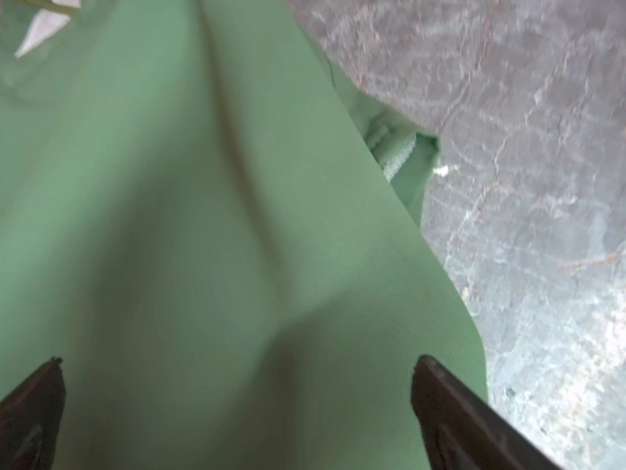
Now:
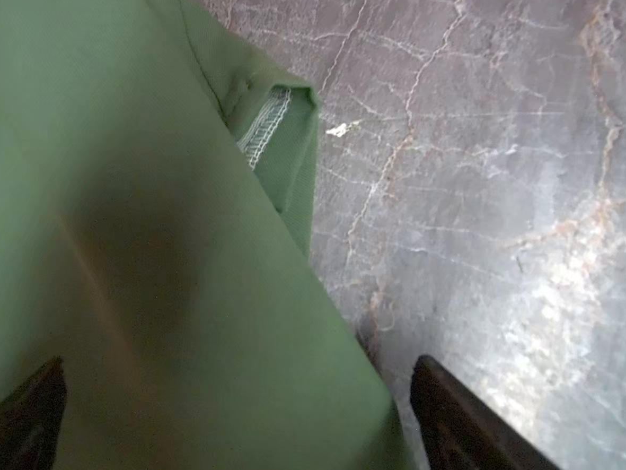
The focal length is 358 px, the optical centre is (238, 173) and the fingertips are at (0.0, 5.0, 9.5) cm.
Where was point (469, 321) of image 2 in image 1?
[537, 315]
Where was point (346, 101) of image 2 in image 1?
[449, 151]
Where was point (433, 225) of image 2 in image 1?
[512, 245]
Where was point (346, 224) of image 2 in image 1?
[445, 237]
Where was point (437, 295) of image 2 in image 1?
[513, 294]
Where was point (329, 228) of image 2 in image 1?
[432, 238]
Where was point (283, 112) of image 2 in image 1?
[408, 151]
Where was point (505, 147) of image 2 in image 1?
[568, 198]
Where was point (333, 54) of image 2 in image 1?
[440, 118]
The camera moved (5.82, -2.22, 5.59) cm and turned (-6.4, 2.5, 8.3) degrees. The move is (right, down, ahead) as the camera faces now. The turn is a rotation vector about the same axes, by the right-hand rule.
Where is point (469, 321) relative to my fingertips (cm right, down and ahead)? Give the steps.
Same point in image 1: (537, 315)
Lens distortion: small
Corrected for the turn = (537, 315) rotated by (6.4, -2.5, -8.3) degrees = (516, 227)
Parallax in y = 227 - 321 = -94 px
Pixels from centre = 227 - 173 = 54 px
Depth = (focal length × move down - pixels from centre × move ahead) / parallax = (358 × (-2.22) - 54 × 5.59) / (-94) = (-794.76 - 301.86) / (-94) = -1096.62 / (-94) = 11.7 cm
Right of the camera ≈ 7.6 cm
Down from the camera ≈ 4.5 cm
Offset = (right, down, depth) - fingertips = (7.6, 4.5, 11.7) - (0.0, 5.0, 9.5) = (7.6, -0.5, 2.2) cm
Between the fingers? no
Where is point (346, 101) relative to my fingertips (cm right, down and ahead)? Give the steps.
Same point in image 1: (449, 151)
Lens distortion: small
Corrected for the turn = (449, 151) rotated by (6.4, -2.5, -8.3) degrees = (424, 82)
Parallax in x = 424 - 346 = 78 px
Pixels from centre = 424 - 238 = 186 px
Depth = (focal length × move right - pixels from centre × move ahead) / parallax = (358 × 5.82 - 186 × 5.59) / 78 = (2083.56 - 1039.74) / 78 = 1043.82 / 78 = 13.4 cm
Right of the camera ≈ 4.0 cm
Down from the camera ≈ -2.5 cm
Offset = (right, down, depth) - fingertips = (4.0, -2.5, 13.4) - (0.0, 5.0, 9.5) = (4.0, -7.5, 3.9) cm
Between the fingers? no
